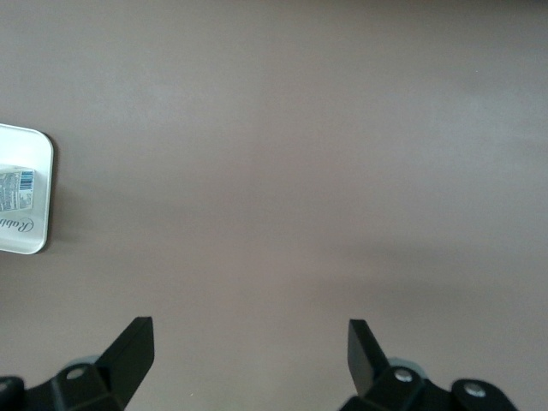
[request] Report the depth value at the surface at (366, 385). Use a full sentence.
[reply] The depth of the surface at (366, 385) is 11.8 cm.
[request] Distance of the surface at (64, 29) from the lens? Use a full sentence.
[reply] The surface at (64, 29) lies at roughly 53.7 cm from the camera.
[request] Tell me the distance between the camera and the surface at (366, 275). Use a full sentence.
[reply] The z-distance from the camera to the surface at (366, 275) is 59.3 cm.
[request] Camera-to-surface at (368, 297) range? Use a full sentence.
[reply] Measured from the camera, the surface at (368, 297) is 59.9 cm away.
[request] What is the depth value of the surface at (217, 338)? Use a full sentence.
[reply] From where the picture was taken, the surface at (217, 338) is about 61.4 cm away.
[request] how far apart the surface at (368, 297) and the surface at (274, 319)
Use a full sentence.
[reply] Measured point to point, the surface at (368, 297) and the surface at (274, 319) are 17.6 cm apart.
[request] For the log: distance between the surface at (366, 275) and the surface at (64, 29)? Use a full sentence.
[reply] Between the surface at (366, 275) and the surface at (64, 29), the distance is 65.6 cm.
